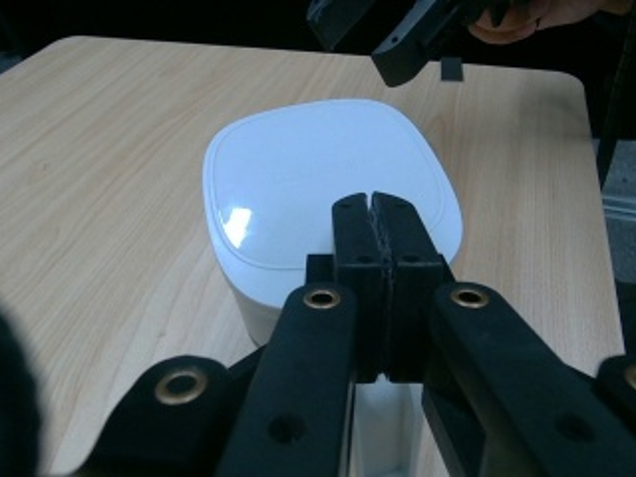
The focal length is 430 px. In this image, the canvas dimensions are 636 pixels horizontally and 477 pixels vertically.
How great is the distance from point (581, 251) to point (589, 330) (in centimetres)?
5.8

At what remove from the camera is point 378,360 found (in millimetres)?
88

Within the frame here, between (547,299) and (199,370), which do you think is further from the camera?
(547,299)

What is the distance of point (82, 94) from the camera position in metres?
0.444

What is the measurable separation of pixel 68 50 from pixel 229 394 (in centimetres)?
59.3

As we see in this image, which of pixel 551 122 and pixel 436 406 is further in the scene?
pixel 551 122

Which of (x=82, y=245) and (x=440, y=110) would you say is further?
(x=440, y=110)

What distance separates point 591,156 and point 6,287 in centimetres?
41.3

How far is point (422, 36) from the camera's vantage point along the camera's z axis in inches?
7.48

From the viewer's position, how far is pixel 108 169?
35.0 centimetres

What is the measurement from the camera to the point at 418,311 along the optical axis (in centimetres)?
8.4

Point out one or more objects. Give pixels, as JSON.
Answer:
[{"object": "lid", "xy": [315, 169]}]

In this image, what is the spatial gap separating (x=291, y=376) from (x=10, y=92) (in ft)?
1.758

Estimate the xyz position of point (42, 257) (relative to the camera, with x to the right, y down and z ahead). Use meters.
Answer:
(-0.180, 0.012, 0.290)

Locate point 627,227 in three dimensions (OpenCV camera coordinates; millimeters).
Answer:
(790, -28, 1059)

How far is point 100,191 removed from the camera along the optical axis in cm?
33.3

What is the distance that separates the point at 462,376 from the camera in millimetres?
65

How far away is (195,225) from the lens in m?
0.298
